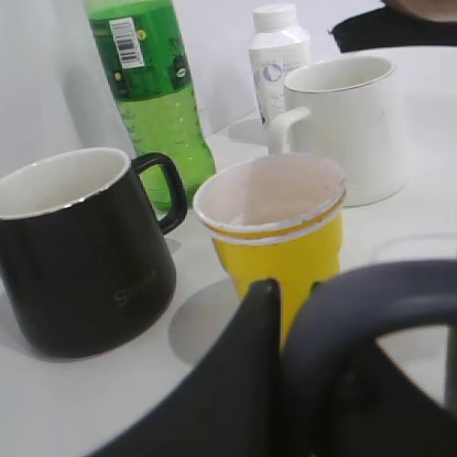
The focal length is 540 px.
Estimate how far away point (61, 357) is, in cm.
29.9
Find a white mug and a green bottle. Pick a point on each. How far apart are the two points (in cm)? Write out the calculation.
White mug: at (347, 127), depth: about 37.4 cm
Green bottle: at (143, 61), depth: about 38.3 cm
Gap across the image: about 15.1 cm
Depth gap = 38.3 - 37.4 = 0.9 cm
Distance = sqrt(gap across the image^2 + depth gap^2) = sqrt(15.1^2 + 0.9^2) = 15.1 cm
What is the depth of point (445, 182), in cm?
40.3
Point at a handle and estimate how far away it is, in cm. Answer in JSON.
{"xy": [391, 304], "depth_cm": 7.2}
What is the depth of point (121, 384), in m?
0.273
